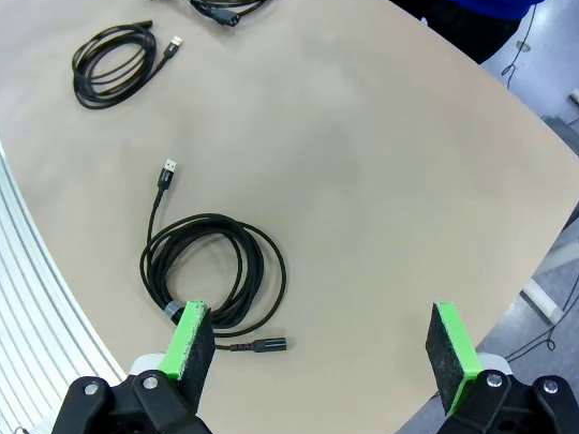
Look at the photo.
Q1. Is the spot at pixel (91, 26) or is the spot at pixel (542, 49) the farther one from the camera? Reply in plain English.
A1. Of the spot at pixel (91, 26) and the spot at pixel (542, 49), the one with the larger depth is the spot at pixel (542, 49).

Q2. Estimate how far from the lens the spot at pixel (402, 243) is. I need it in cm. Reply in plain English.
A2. The picture puts the spot at pixel (402, 243) at a depth of 40.3 cm.

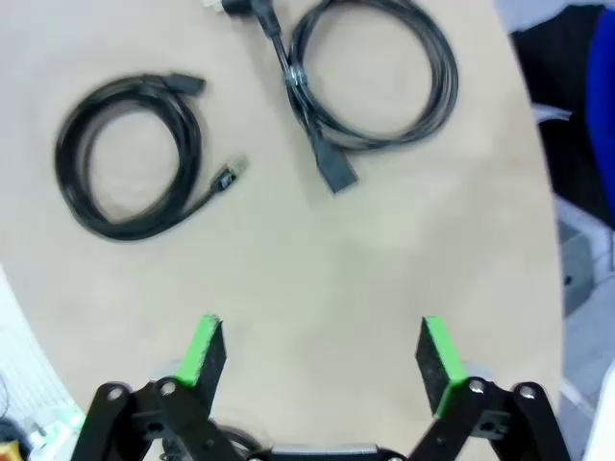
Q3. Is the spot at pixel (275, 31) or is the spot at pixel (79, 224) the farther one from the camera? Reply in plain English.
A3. Of the spot at pixel (275, 31) and the spot at pixel (79, 224), the one with the larger depth is the spot at pixel (79, 224).

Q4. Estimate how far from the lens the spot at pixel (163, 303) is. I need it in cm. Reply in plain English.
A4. The picture puts the spot at pixel (163, 303) at a depth of 30.2 cm.

